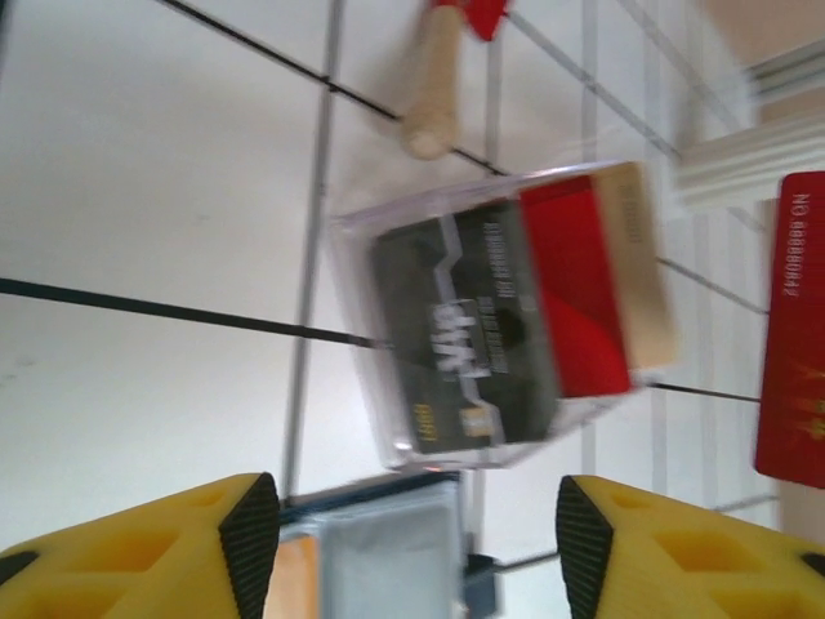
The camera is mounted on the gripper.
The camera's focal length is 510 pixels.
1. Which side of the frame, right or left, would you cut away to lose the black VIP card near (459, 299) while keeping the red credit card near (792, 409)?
Left
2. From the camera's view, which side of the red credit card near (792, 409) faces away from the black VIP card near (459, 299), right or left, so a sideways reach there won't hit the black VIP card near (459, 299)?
Right
